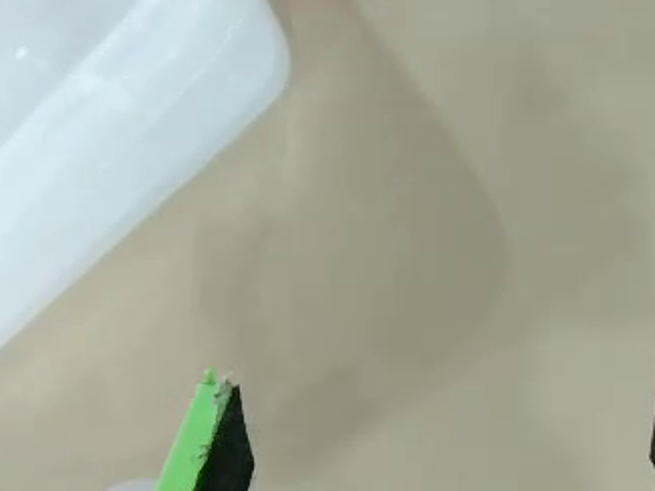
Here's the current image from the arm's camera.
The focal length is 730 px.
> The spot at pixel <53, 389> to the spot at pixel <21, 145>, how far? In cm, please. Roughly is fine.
16 centimetres
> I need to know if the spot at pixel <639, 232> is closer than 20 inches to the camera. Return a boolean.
True
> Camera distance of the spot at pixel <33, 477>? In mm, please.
290 millimetres
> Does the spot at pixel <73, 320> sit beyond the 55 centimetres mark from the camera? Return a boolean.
False
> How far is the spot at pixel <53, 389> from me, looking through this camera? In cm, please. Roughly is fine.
29 centimetres
